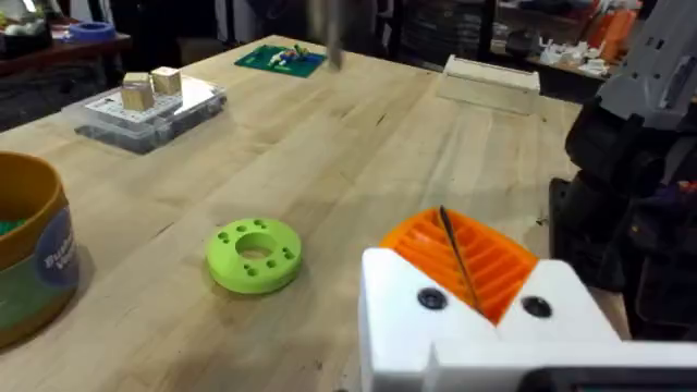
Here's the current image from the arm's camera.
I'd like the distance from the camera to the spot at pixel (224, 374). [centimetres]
29 centimetres.
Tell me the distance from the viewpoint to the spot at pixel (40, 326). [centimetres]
31 centimetres.
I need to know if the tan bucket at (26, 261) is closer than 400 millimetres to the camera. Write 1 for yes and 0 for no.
1
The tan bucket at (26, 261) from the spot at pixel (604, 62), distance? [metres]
2.46 metres.
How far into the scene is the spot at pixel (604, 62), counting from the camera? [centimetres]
203 centimetres.
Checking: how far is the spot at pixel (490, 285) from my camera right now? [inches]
5 inches.
